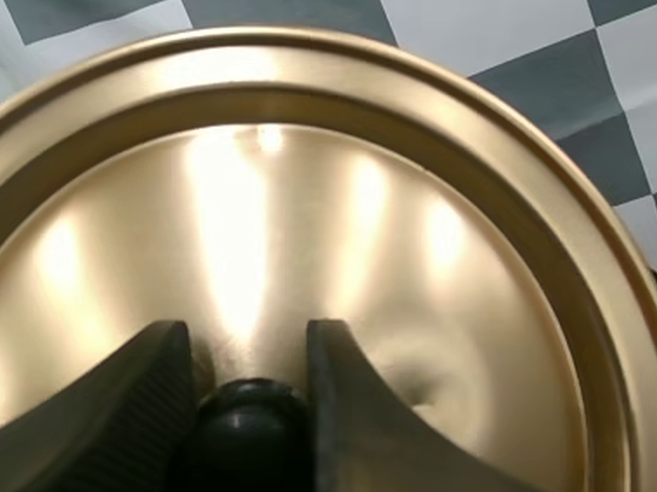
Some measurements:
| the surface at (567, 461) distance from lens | 14cm |
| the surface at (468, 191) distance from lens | 15cm |
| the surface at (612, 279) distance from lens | 14cm |
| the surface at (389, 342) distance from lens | 15cm |
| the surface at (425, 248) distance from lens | 15cm |
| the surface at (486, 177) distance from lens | 14cm |
